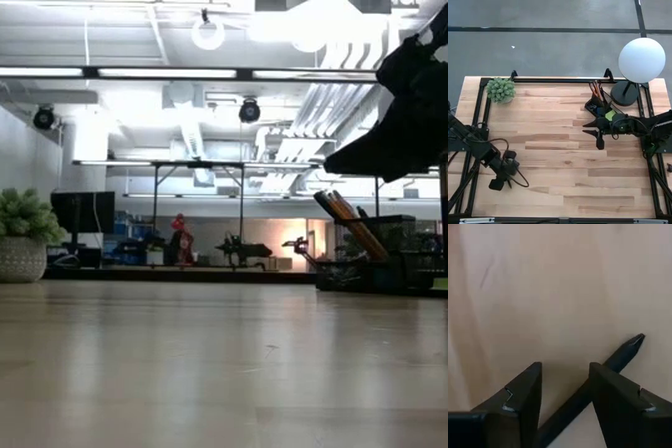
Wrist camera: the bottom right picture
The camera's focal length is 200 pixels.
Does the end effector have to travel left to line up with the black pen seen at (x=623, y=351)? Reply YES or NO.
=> NO
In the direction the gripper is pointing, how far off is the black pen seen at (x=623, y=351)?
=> about 14 millimeters
